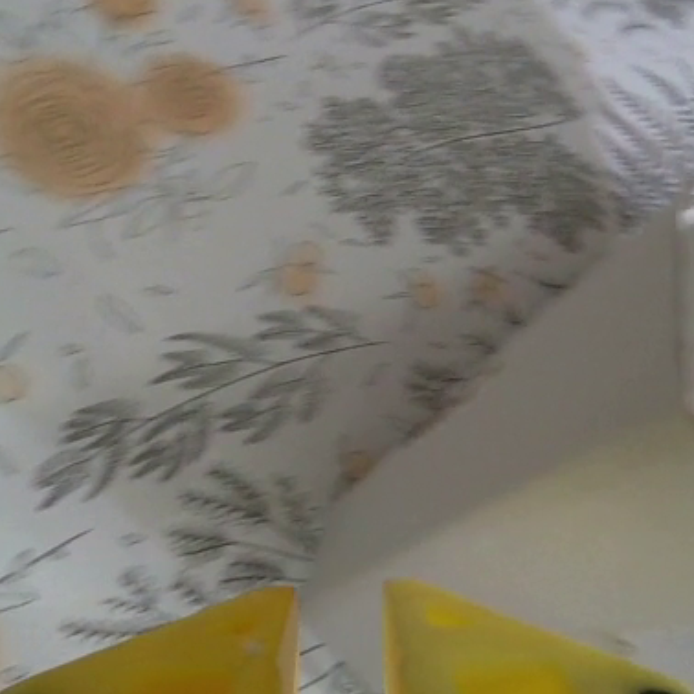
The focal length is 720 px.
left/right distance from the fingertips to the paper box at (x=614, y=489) 33 millimeters to the right.
